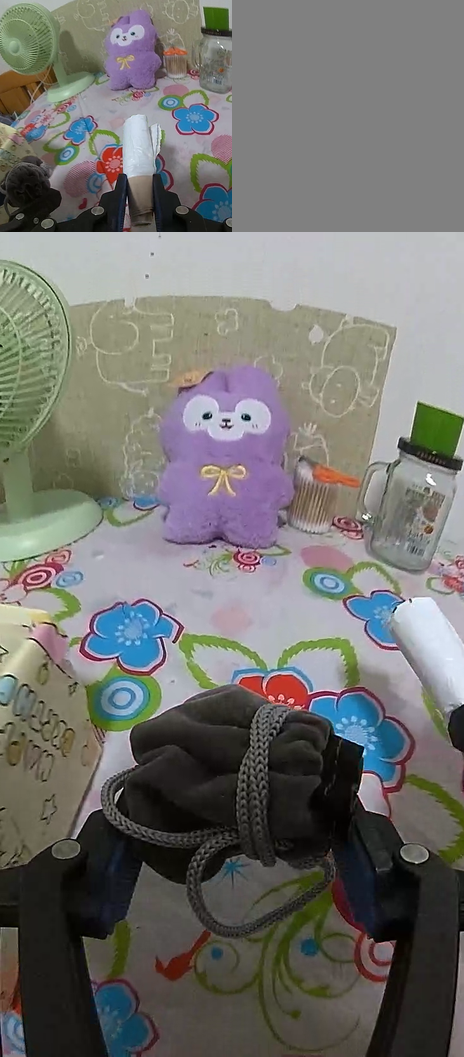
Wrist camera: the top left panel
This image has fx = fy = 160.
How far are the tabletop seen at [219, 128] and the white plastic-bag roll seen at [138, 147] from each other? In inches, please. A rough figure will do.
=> The estimated distance from the white plastic-bag roll seen at [138, 147] to the tabletop seen at [219, 128] is 7 inches.
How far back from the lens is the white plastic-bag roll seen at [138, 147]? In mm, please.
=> The white plastic-bag roll seen at [138, 147] appears at a camera distance of 134 millimeters.
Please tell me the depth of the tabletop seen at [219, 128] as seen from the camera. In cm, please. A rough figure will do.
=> From the viewpoint of this photo, the tabletop seen at [219, 128] is 25 centimeters away.
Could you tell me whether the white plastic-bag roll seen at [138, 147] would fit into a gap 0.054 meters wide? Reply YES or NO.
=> YES
